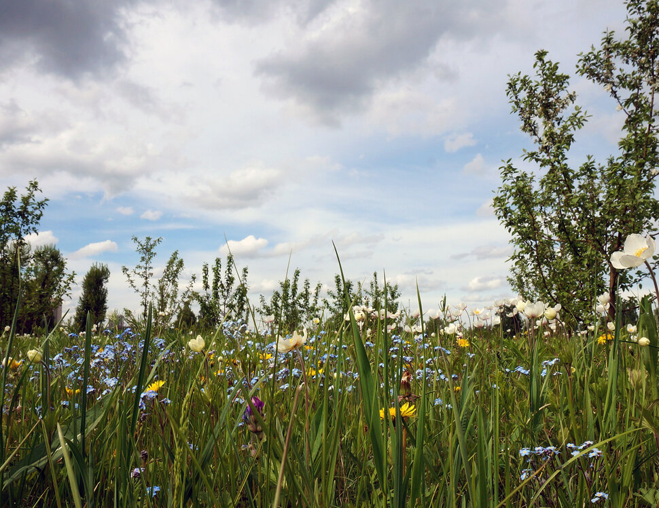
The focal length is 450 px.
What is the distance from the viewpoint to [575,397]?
193 cm

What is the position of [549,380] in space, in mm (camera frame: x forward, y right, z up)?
(2289, 1113, -644)

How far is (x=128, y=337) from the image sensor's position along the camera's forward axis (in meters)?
4.04

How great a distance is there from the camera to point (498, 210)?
8180mm

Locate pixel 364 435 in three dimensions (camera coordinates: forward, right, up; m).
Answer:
(1.76, 0.14, -0.70)

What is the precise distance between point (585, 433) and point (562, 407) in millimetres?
140

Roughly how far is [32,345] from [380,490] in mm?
3824

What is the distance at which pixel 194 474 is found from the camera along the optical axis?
1160 millimetres

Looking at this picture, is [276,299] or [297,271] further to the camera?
[276,299]

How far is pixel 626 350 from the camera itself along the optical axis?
299cm

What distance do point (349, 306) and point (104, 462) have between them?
40.2 inches

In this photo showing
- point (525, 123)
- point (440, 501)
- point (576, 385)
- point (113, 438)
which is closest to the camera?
point (440, 501)

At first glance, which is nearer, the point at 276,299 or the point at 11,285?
the point at 11,285

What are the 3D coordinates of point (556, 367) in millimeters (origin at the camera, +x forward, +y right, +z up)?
(2852, 1434, -716)

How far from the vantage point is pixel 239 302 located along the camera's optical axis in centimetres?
1385

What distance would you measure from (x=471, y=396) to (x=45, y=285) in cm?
1609

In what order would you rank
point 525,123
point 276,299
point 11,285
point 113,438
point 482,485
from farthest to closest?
point 276,299 > point 11,285 > point 525,123 > point 113,438 > point 482,485

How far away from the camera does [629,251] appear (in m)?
1.87

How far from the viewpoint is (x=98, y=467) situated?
4.80 ft

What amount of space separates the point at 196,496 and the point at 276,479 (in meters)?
0.31

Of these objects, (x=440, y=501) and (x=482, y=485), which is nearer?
(x=482, y=485)

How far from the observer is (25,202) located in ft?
43.4

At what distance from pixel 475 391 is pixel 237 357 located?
1.47 metres
